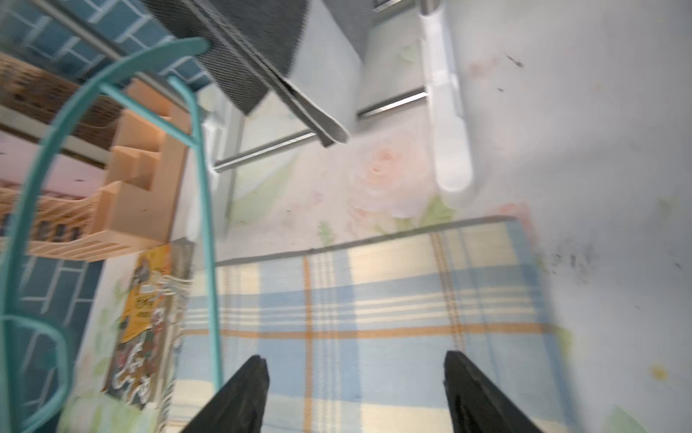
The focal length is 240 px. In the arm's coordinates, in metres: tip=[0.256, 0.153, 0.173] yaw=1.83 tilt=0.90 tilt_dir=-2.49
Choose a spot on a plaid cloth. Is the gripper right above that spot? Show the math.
Plaid cloth: pixel (354, 318)
Where the gripper would land: (425, 337)
Offset right in the image ~ -0.073 m
Offset up in the image ~ 0.016 m
Image right, in the arm's axes = (cos(yaw), sin(yaw)) = (cos(1.83), sin(1.83)) = (-0.256, 0.967)
Image up, in the arm's axes = (-sin(yaw), cos(yaw)) = (-0.967, -0.256)
Move = offset right * image right + offset up * image up = -0.073 * (-0.256, 0.967) + 0.016 * (-0.967, -0.256) = (0.003, -0.075) m
New position = tip + move = (0.256, 0.153) + (0.003, -0.075) = (0.259, 0.078) m
Distance to move = sqrt(0.003**2 + (-0.075)**2) = 0.075 m
Lined up (within 0.02 m)? 0.075 >= 0.02, so no
